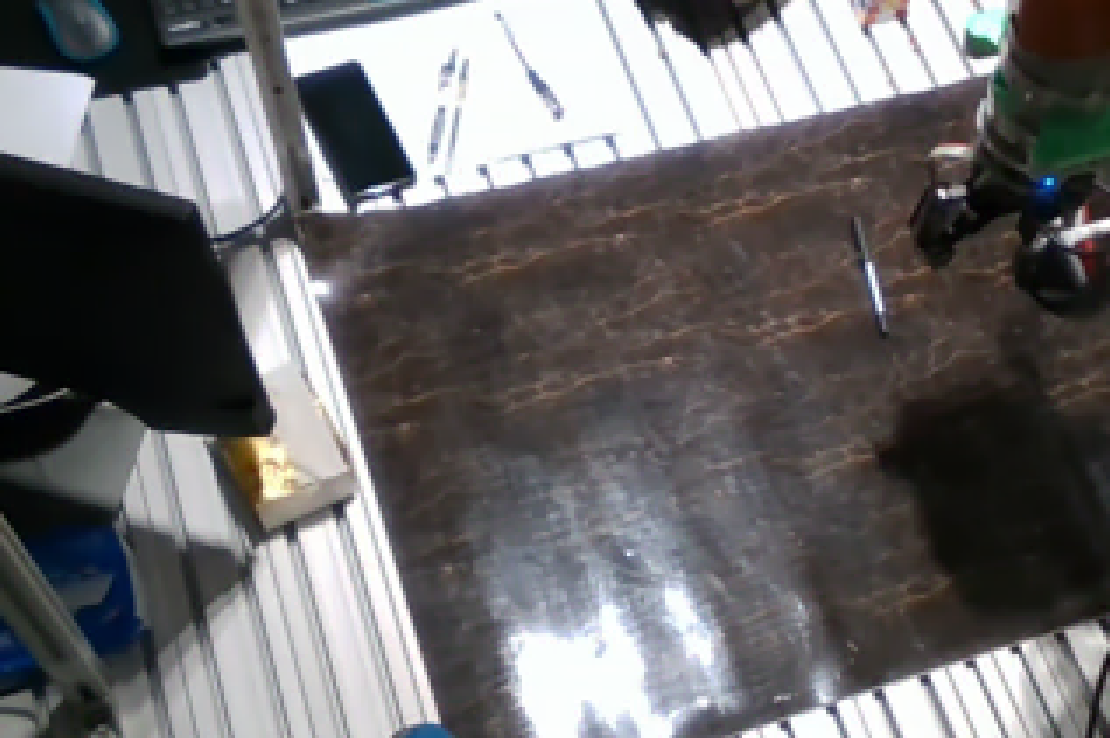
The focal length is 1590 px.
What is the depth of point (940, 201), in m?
1.233
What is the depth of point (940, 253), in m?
1.305
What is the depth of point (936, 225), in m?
1.249
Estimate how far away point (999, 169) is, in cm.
119.7
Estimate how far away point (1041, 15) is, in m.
1.025
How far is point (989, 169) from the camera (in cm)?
120.8
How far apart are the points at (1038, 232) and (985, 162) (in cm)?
14.2
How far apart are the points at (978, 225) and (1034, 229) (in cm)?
9.3
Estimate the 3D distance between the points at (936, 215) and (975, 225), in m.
0.040
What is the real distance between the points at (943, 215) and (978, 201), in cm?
3.0
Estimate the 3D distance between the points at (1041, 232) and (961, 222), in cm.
9.4
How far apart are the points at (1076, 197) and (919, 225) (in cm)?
13.2
